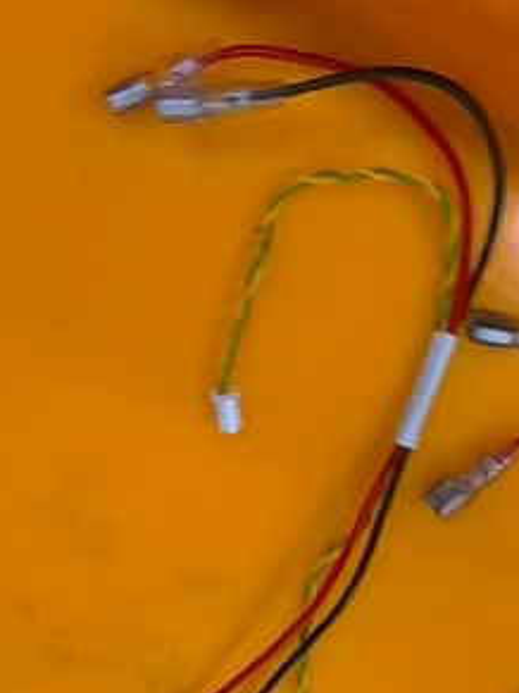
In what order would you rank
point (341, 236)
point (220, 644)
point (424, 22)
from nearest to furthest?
point (424, 22) → point (341, 236) → point (220, 644)

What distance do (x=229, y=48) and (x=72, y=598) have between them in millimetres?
114

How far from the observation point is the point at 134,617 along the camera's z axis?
199mm

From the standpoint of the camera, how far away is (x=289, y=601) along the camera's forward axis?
204mm

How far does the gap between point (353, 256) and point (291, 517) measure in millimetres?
55

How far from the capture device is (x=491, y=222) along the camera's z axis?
0.187m

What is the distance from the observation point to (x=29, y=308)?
7.02 inches

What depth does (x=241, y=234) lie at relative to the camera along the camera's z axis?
0.594ft

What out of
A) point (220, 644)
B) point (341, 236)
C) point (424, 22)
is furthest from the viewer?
point (220, 644)

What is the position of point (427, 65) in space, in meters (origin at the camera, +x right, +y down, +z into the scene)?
(0.028, -0.048, 0.176)

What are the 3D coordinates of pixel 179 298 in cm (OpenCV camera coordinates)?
(-1.5, -0.9, 18.2)

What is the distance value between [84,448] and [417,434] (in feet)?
0.219

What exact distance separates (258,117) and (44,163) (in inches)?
1.54

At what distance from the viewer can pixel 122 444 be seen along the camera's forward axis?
18.8 centimetres

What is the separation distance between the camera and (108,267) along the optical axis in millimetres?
179

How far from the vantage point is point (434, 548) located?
20.5 cm

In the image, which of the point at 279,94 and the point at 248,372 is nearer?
the point at 279,94

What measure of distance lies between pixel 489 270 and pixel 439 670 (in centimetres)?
9.1

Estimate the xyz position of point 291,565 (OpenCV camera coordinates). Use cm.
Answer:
(0.7, 4.7, 20.1)

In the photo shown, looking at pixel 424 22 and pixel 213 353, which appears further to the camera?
pixel 213 353

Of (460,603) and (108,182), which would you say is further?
(460,603)

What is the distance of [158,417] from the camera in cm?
18.8

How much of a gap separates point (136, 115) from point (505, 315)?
8.0 cm
